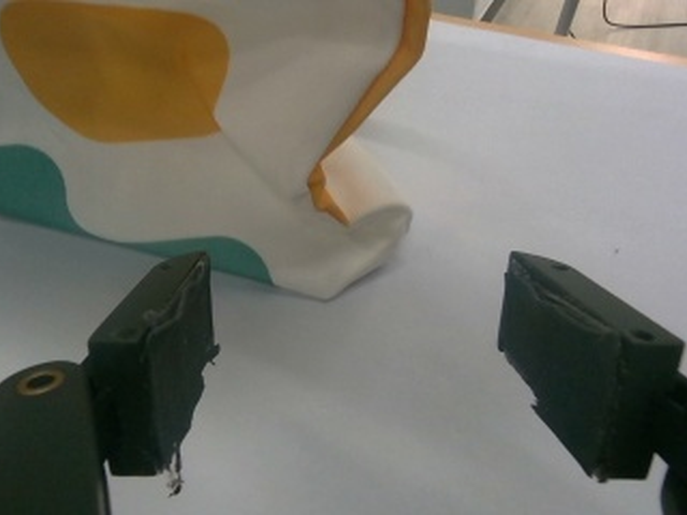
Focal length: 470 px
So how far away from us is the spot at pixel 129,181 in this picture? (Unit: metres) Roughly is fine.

Its depth is about 0.20 metres.

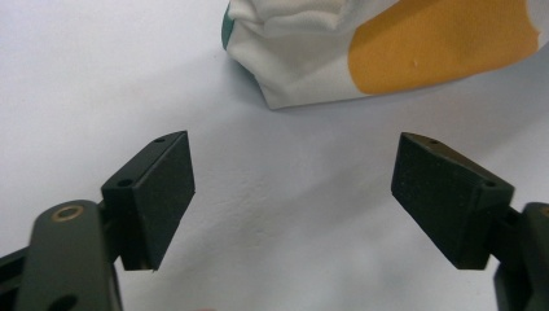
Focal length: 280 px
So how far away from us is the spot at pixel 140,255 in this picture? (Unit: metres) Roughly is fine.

Its depth is about 0.08 metres.

